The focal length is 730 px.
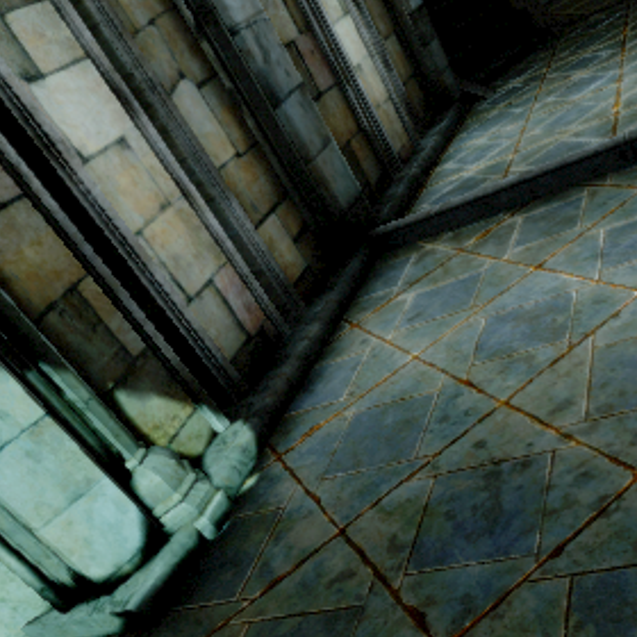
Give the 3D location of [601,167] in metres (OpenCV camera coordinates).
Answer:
(2.02, -1.08, 5.04)

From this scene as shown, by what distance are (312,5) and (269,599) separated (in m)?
5.48

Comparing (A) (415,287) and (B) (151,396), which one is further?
(A) (415,287)

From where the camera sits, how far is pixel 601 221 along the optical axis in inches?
172

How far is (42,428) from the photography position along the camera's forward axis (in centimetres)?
329

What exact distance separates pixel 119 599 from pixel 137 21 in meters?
3.35

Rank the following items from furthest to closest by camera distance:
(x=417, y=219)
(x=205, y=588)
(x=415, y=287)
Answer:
(x=417, y=219) > (x=415, y=287) > (x=205, y=588)

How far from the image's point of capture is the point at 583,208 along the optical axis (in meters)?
4.69

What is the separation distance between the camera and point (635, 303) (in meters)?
3.37

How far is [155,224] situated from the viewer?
4.48 meters

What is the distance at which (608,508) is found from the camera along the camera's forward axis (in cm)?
235

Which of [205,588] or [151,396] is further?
[151,396]

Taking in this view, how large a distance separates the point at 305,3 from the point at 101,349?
407cm

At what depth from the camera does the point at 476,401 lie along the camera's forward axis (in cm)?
341

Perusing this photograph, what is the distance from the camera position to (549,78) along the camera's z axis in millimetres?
8236

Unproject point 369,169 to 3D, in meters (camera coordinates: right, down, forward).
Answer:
(0.53, -1.32, 6.91)

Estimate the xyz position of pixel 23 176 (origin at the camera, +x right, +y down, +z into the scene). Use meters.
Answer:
(-1.27, -0.61, 3.82)

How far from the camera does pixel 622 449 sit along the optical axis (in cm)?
256

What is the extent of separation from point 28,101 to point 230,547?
2311mm

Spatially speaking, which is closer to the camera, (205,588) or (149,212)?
(205,588)

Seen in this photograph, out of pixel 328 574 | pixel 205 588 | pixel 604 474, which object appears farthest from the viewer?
pixel 205 588

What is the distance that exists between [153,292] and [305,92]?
240 centimetres

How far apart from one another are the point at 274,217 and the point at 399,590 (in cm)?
335
